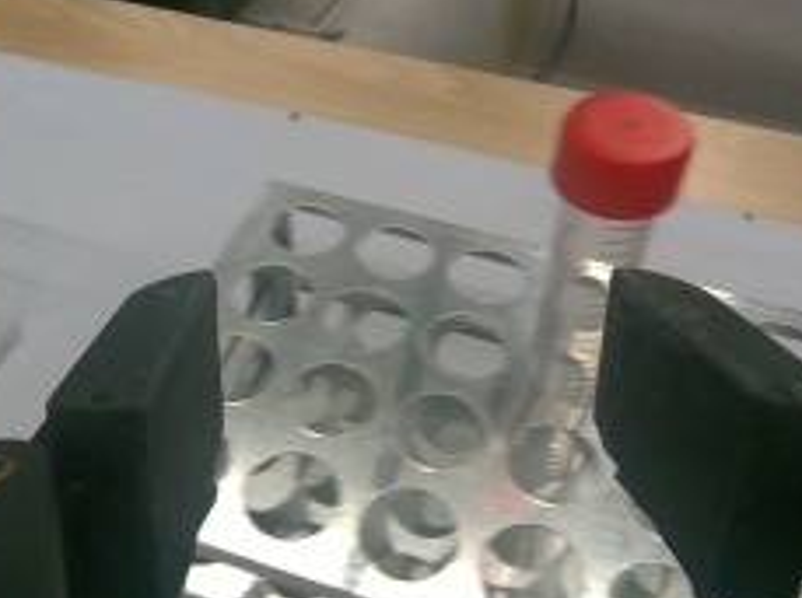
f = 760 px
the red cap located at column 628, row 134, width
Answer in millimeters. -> About 19 millimeters, judging by the image.
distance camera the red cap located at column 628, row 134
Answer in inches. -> 4.7 inches.
